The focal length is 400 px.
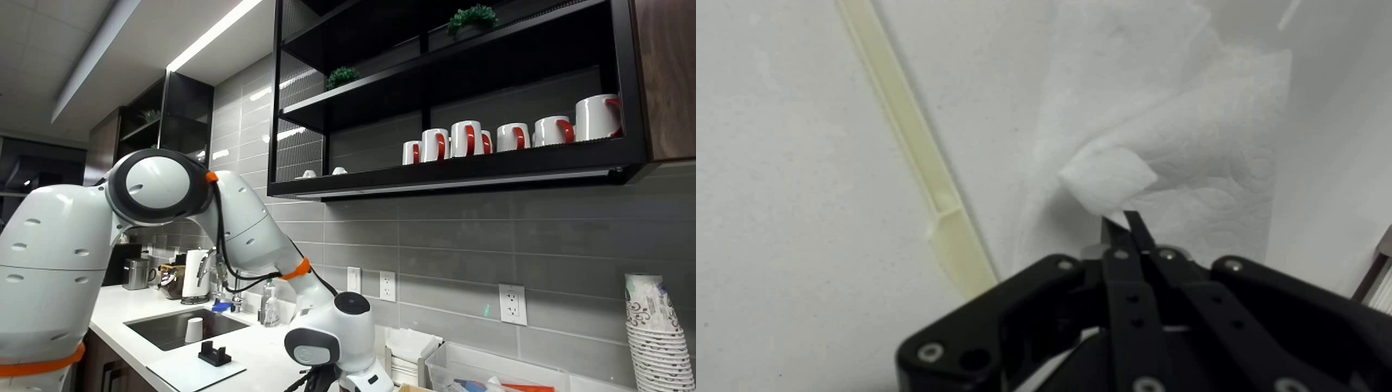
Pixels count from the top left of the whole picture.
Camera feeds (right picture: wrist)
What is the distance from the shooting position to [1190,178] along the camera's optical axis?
159 millimetres

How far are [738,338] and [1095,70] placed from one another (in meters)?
0.167

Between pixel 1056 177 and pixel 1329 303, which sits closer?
pixel 1329 303

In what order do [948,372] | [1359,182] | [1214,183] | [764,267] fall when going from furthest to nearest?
[1359,182] > [1214,183] > [764,267] > [948,372]

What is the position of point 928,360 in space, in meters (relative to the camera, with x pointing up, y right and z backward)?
(-0.034, -0.025, -0.083)

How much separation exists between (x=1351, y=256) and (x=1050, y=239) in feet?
0.838

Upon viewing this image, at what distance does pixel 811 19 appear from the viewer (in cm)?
12.2

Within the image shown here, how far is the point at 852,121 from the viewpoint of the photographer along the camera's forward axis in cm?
13.5

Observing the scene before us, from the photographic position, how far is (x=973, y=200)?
161 millimetres

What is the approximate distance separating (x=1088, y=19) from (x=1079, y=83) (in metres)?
0.024

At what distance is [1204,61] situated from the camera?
0.172 meters

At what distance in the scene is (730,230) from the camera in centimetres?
13.1

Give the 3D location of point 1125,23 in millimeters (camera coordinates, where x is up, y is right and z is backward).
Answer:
(71, 32, -163)

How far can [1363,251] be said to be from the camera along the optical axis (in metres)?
0.304

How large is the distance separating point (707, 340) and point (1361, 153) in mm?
354

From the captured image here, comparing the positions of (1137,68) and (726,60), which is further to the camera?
(1137,68)

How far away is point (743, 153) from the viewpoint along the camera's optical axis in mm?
126
